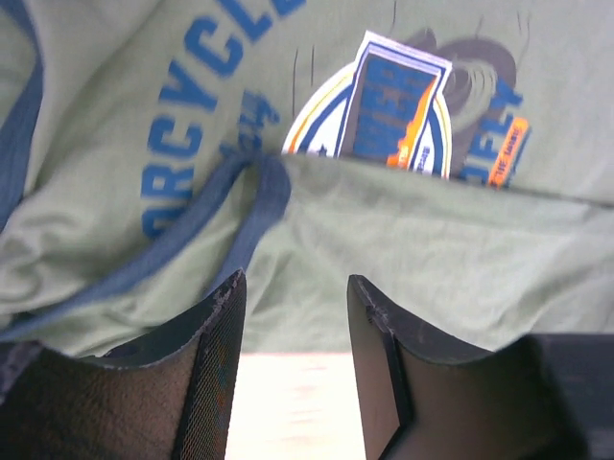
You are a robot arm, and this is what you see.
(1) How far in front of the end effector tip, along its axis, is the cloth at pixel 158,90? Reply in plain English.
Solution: The forward distance from the fingertips along the tool axis to the cloth is 8.8 cm.
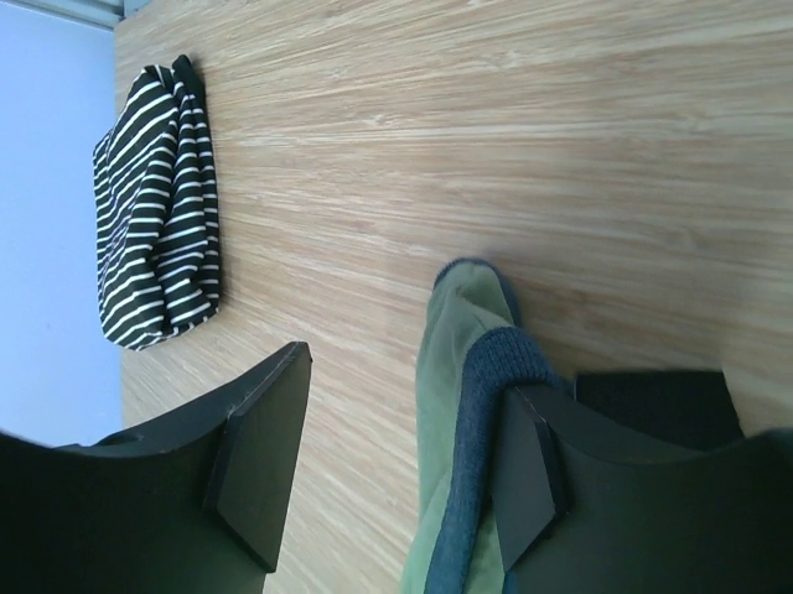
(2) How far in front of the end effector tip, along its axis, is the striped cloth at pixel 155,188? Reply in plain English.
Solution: The forward distance from the fingertips along the tool axis to the striped cloth at pixel 155,188 is 16.3 cm.
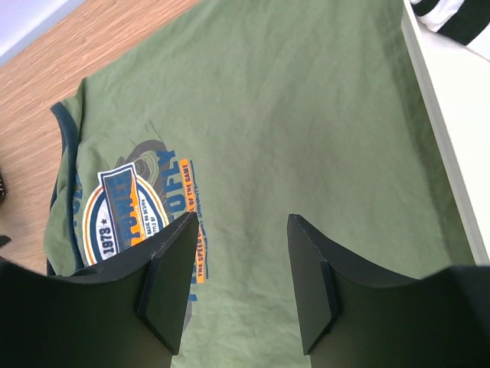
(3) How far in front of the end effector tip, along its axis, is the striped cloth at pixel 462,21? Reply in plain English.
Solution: The forward distance from the fingertips along the tool axis to the striped cloth at pixel 462,21 is 11.5 cm.
